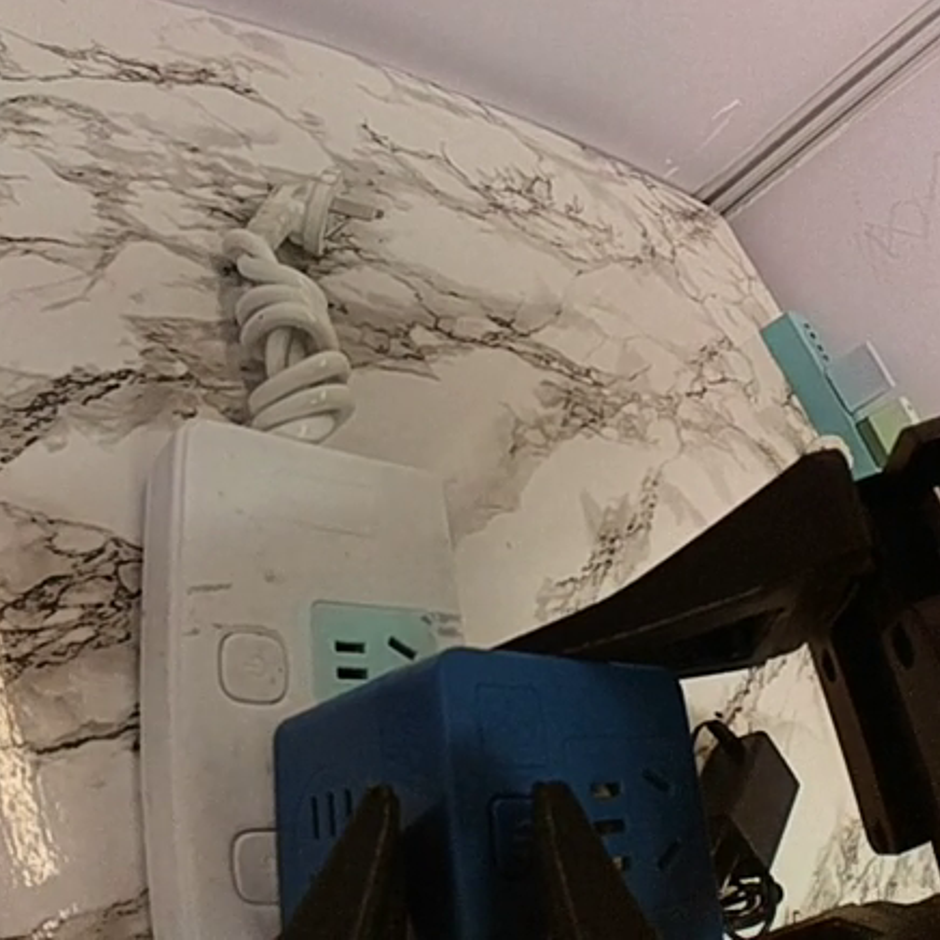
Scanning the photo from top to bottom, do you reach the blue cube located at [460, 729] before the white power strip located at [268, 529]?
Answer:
no
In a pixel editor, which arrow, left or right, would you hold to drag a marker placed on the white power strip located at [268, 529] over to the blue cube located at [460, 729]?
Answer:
right
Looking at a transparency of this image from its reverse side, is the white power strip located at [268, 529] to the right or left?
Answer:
right
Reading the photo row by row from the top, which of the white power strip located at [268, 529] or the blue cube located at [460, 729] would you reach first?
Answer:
the white power strip
